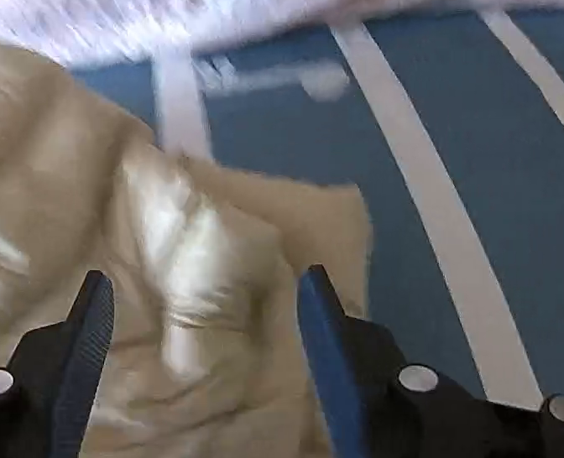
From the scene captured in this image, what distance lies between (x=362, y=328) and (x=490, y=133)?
9.89 inches

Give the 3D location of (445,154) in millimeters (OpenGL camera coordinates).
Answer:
(97, 41, -295)

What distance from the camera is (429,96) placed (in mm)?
321

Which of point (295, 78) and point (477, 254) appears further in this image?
point (295, 78)

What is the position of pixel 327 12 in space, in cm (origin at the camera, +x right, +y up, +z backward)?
(3.6, 15.5, -35.3)

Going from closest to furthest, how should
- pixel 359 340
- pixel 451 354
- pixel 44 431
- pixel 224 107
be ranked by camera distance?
pixel 44 431 < pixel 359 340 < pixel 451 354 < pixel 224 107

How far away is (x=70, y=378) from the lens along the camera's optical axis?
7.9 centimetres

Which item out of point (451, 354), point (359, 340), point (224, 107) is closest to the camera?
point (359, 340)

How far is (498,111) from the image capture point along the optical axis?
1.034ft

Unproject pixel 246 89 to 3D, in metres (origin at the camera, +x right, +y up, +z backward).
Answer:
(-0.022, 0.089, -0.322)

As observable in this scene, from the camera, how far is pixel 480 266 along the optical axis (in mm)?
256

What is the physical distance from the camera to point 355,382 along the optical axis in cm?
8.3

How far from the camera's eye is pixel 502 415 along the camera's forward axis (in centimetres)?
7.9

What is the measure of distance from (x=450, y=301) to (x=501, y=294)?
29 mm

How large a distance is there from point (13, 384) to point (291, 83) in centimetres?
28.4

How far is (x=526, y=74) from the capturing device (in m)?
0.338

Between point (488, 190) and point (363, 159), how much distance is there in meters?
0.076

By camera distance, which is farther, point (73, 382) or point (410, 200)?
point (410, 200)

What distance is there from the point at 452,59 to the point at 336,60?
0.283 feet

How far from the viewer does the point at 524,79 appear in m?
0.334

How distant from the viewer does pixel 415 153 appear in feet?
0.970

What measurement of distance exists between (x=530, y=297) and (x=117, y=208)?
0.205 metres

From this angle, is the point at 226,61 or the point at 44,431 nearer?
the point at 44,431
